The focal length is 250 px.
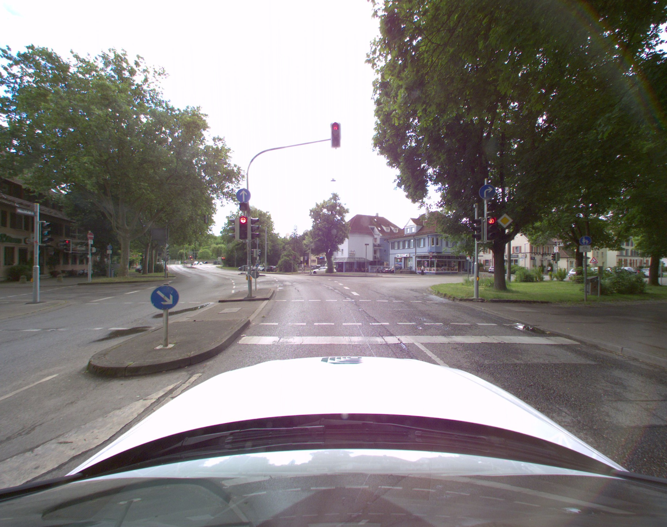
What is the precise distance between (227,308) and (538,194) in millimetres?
14693

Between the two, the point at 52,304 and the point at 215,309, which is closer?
the point at 215,309

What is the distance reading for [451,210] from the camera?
56.5 feet

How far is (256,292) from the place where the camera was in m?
12.4

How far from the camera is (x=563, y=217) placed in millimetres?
21244

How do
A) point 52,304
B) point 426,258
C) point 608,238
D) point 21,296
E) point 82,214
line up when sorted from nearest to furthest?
point 52,304 < point 21,296 < point 608,238 < point 82,214 < point 426,258

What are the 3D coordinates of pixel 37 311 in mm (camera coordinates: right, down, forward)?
(-10014, 1631, 8320)

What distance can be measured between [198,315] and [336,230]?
28.0m

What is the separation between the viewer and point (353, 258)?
57.2 m

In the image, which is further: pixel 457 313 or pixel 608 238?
pixel 608 238

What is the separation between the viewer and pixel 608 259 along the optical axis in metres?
64.3

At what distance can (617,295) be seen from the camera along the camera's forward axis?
12944mm

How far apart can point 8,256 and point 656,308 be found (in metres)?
41.9

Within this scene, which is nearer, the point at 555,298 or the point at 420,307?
the point at 420,307

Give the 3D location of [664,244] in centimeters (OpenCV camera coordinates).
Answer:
(2189, -113, 1676)

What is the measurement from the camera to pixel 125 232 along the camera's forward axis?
2273 cm

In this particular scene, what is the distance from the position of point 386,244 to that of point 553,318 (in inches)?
2171

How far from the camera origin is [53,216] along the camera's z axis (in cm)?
2615

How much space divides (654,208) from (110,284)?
3767cm

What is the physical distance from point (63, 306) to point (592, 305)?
2103cm

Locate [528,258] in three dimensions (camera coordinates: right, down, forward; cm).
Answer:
(3805, -68, 4990)

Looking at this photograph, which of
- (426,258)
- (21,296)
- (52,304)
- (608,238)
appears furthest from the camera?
(426,258)

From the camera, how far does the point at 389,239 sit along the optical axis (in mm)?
53713
